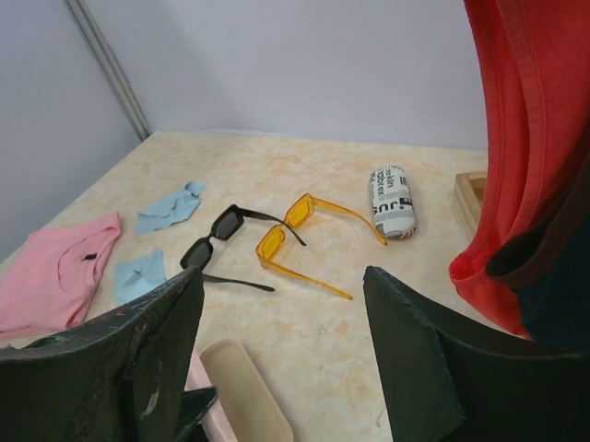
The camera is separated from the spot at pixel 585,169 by 20.8 cm.
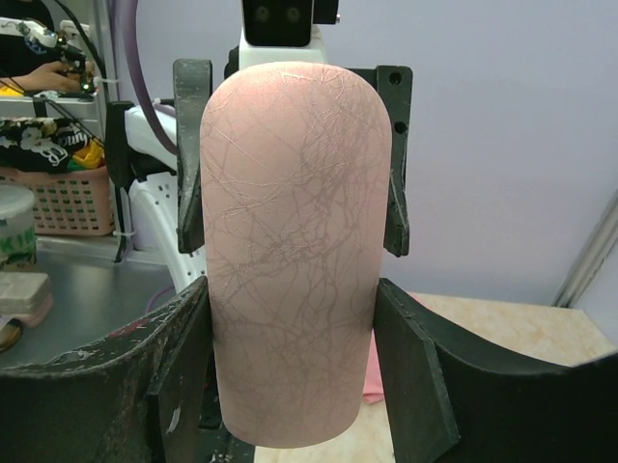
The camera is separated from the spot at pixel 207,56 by 65.9 cm.
